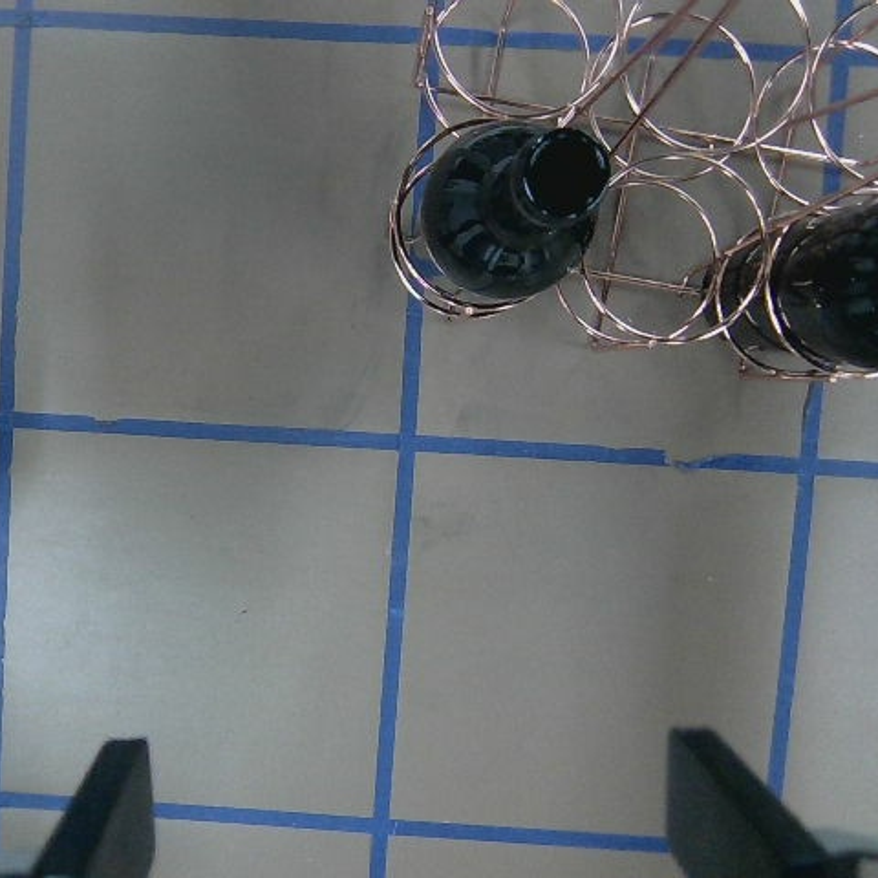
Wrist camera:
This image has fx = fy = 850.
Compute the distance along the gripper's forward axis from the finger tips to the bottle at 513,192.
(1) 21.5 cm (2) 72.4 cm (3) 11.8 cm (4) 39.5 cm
(3)
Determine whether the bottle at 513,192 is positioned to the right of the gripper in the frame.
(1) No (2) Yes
(2)
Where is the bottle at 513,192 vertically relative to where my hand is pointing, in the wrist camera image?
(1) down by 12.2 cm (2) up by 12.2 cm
(2)
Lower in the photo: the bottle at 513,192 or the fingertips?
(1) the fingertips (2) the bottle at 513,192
(1)
